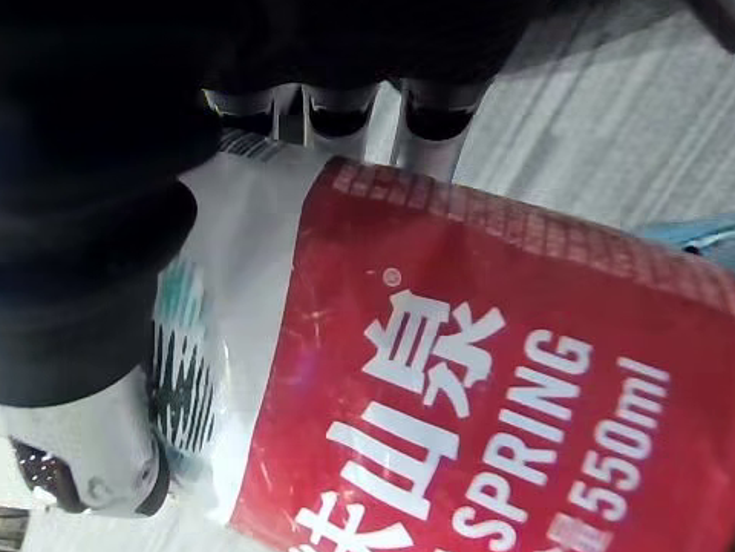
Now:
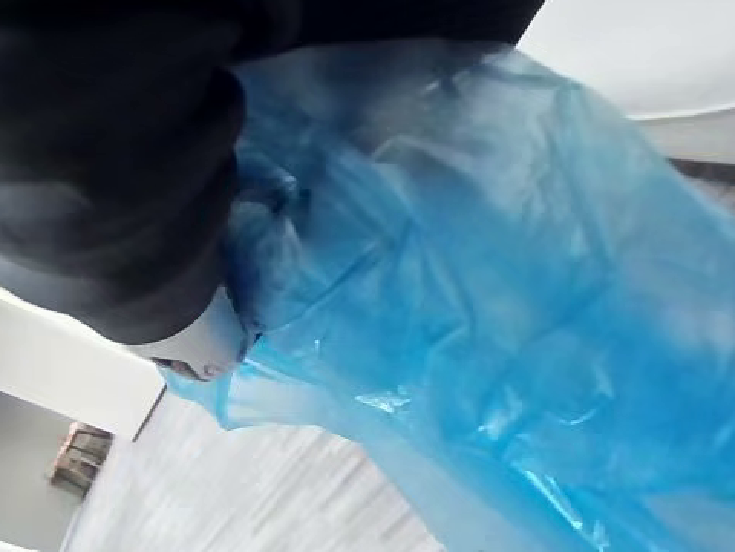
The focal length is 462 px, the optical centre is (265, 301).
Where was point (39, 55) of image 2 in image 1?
on the gripper
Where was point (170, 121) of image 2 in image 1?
on the gripper
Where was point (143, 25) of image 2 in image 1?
on the gripper
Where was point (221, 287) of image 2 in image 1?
on the gripper
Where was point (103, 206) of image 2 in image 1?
on the gripper
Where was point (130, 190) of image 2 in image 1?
on the gripper
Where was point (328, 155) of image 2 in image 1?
out of view
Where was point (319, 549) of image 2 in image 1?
out of view
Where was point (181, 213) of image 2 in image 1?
on the gripper
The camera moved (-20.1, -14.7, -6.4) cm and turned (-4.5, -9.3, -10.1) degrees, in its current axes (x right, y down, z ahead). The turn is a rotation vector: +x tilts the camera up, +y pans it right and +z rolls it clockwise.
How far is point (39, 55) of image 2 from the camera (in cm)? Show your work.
Match in image 1: it moves with the camera, so can't triangulate
Depth by eye ~ 3.9 cm
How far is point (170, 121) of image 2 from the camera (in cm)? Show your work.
Match in image 1: it moves with the camera, so can't triangulate
Depth by eye ~ 5.1 cm
